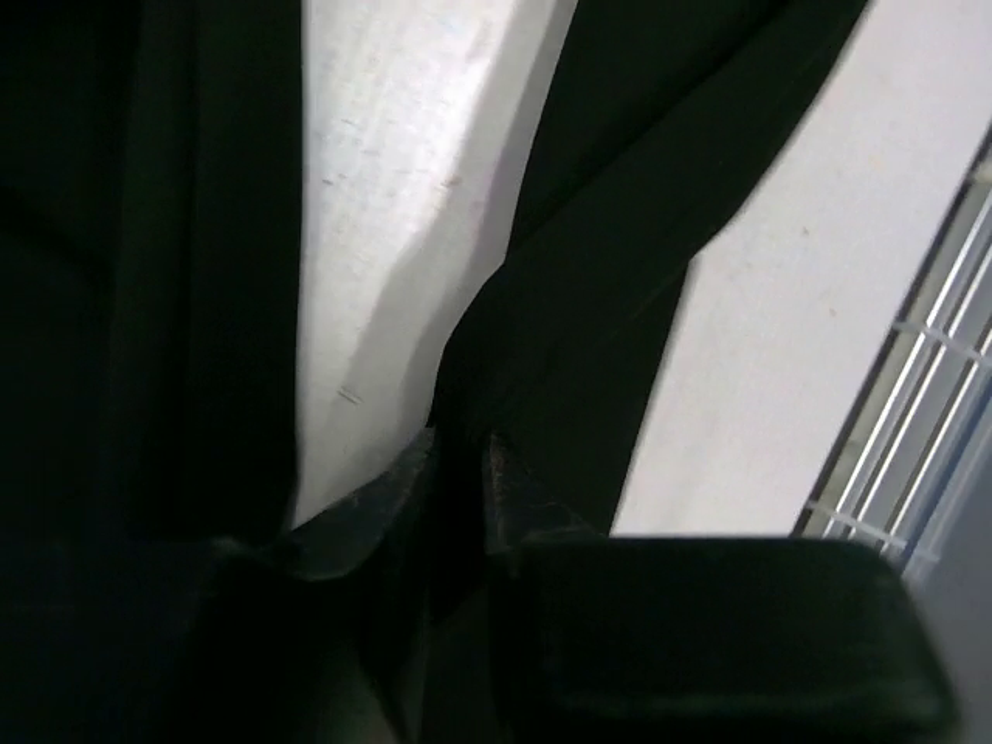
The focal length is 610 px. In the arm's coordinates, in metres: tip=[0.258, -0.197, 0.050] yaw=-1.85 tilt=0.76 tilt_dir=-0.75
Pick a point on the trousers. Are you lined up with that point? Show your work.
Trousers: pixel (620, 233)
Spot straight below the gripper: (427, 415)
Gap right in the image ≈ 0.059 m
Gap up in the image ≈ 0.050 m
Image right, in the arm's axes = (cos(yaw), sin(yaw)) = (cos(-1.85), sin(-1.85)) = (-0.276, -0.961)
Image up, in the arm's axes = (-sin(yaw), cos(yaw)) = (0.961, -0.276)
Move = gap right × image right + gap up × image up = 0.059 × (-0.276, -0.961) + 0.050 × (0.961, -0.276) = (0.032, -0.070) m
Target = tip + move = (0.258, -0.197) + (0.032, -0.070) = (0.290, -0.267) m
Distance to move = √(0.032² + (-0.070)²) = 0.077 m
Lined up (within 0.02 m)? 0.077 ≥ 0.02, so no
